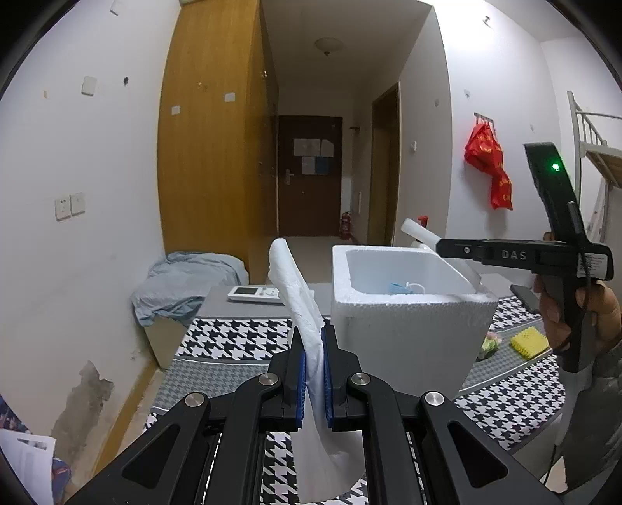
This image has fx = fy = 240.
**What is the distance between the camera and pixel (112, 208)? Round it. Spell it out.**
eighty-one centimetres

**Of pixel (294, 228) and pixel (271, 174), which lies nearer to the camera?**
pixel (271, 174)

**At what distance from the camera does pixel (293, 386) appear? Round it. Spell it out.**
seven centimetres

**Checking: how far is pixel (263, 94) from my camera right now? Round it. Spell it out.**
one hundred sixty-seven centimetres

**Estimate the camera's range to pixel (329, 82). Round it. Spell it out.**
two hundred eighty-eight centimetres

